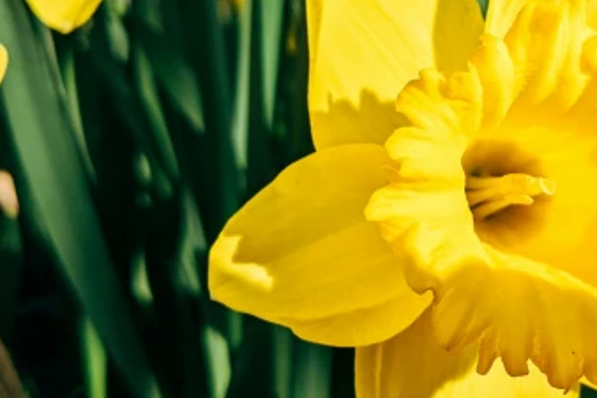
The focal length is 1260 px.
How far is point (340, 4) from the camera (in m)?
0.17
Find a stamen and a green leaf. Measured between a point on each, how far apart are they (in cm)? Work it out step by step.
Stamen: pixel (504, 193), depth ~ 18.7 cm
Green leaf: pixel (66, 190), depth ~ 19.4 cm
Difference across the image ~ 6.7 cm
Depth difference = 19.4 - 18.7 = 0.7 cm
Distance = sqrt(difference across the image**2 + depth difference**2) = sqrt(6.7**2 + 0.7**2) = 6.7 cm
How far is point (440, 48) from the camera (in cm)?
17.6
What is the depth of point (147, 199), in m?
0.25
